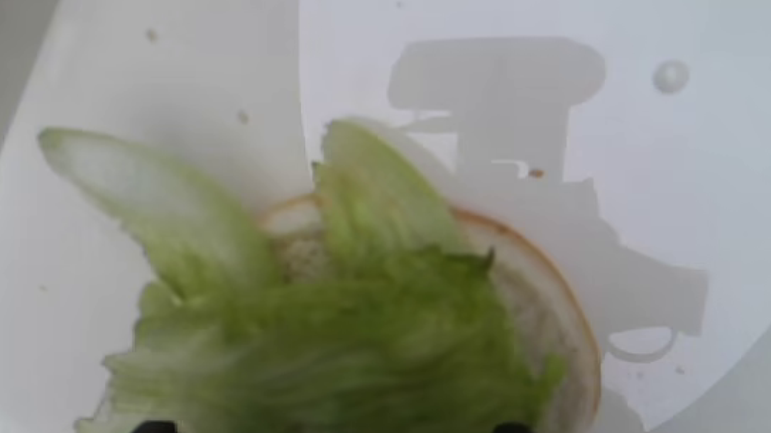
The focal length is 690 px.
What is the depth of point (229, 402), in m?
0.126
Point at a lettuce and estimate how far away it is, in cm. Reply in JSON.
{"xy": [337, 405], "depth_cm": 12.4}
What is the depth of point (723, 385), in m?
0.145
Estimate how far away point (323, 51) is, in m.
0.143
